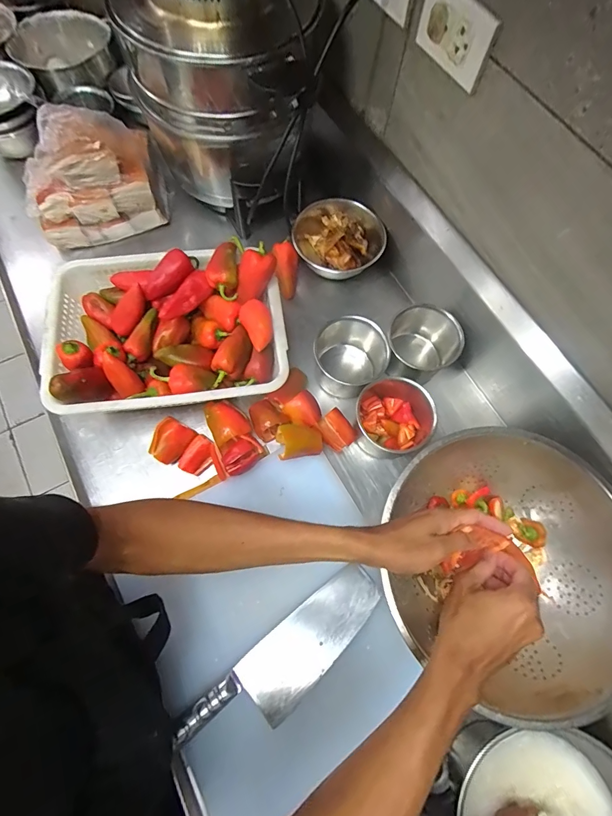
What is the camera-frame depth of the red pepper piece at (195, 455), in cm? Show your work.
Edge pixels: (210, 440), (187, 473)
Physical size across the line of sight: about 6.4 cm
Size in pixels = sqrt((210 - 187)^2 + (473 - 440)^2) = 40 px
Focal length: about 380 px
Depth = focal length * physical size / size in pixels = 380 * 6.4 / 40 = 60.8 cm
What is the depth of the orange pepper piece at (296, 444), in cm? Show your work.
Edge pixels: (276, 441), (323, 441)
Physical size across the line of sight: about 7.1 cm
Size in pixels = 323 - 276 = 47 px
Depth = focal length * physical size / size in pixels = 380 * 7.1 / 47 = 57.4 cm
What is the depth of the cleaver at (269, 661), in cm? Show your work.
Edge pixels: (179, 749), (366, 571)
Physical size across the line of sight: about 33.3 cm
Size in pixels = sqrt((366 - 179)^2 + (749 - 571)^2) = 258 px
Depth = focal length * physical size / size in pixels = 380 * 33.3 / 258 = 49.0 cm
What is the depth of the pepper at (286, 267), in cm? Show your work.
Edge pixels: (282, 241), (291, 299)
Physical size across the line of sight: about 11.1 cm
Size in pixels = sqrt((291 - 282)^2 + (299 - 241)^2) = 59 px
Depth = focal length * physical size / size in pixels = 380 * 11.1 / 59 = 71.5 cm
